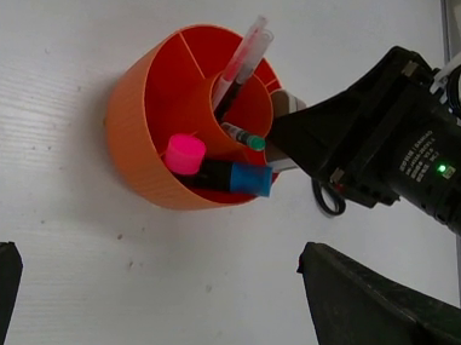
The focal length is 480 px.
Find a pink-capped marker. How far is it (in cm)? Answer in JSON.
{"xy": [184, 154], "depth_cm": 31.4}
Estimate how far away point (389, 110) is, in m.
0.302
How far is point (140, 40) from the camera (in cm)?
45.6
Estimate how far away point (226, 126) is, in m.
0.353
